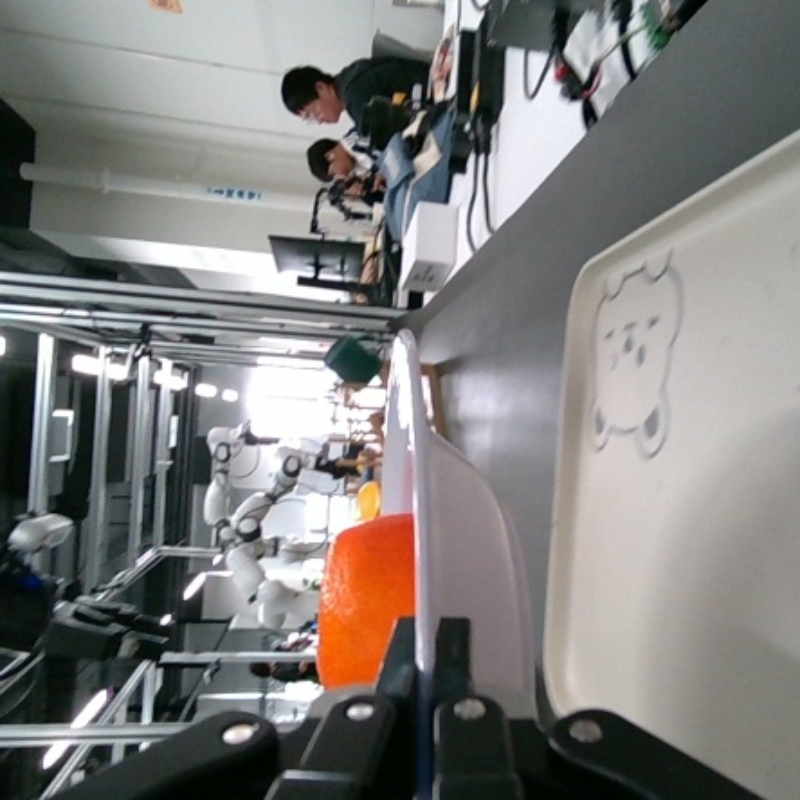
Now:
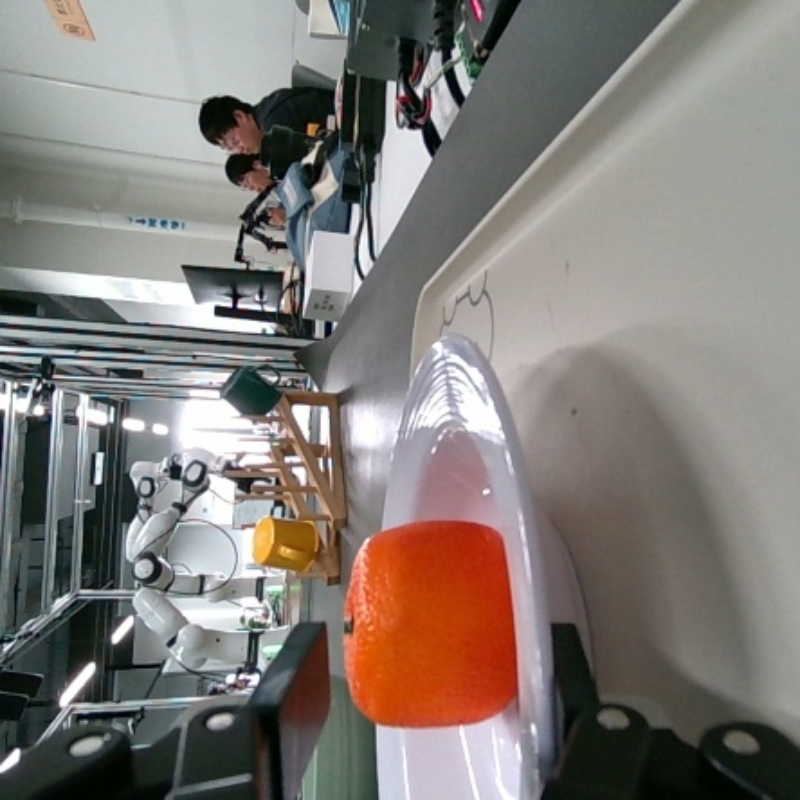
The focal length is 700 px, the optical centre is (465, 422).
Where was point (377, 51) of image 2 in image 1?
[520, 21]
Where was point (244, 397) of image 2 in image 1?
[348, 366]
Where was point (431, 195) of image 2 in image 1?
[586, 168]
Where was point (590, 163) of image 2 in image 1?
out of view
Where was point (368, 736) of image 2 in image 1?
hidden
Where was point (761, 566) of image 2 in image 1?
out of view
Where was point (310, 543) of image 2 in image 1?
hidden
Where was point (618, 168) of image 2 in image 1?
out of view
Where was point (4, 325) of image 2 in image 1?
[116, 292]
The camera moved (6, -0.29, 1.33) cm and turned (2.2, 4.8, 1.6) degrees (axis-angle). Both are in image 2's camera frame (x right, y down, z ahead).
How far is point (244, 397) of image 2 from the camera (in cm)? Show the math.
Match in image 1: (348, 366)
Lens distortion: small
Corrected for the turn = (348, 366) rotated by (-2.2, -4.8, -1.6) degrees = (286, 396)
Disparity in x = 286 − 244 = 42 px
Pixels from centre = 286 − 465 = -179 px
Depth = (focal length × move right − pixels from centre × move ahead) / disparity = (700 × 6 − (-179) × 1.33) / 42 = (4200 − (-238.07)) / 42 = 4438.07 / 42 = 105.7 cm
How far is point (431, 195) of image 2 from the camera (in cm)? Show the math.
Match in image 1: (586, 168)
Lens distortion: small
Corrected for the turn = (586, 168) rotated by (-2.2, -4.8, -1.6) degrees = (519, 198)
Disparity in x = 519 − 431 = 88 px
Pixels from centre = 519 − 465 = 54 px
Depth = (focal length × move right − pixels from centre × move ahead) / disparity = (700 × 6 − 54 × 1.33) / 88 = (4200 − 71.82) / 88 = 4128.18 / 88 = 46.9 cm
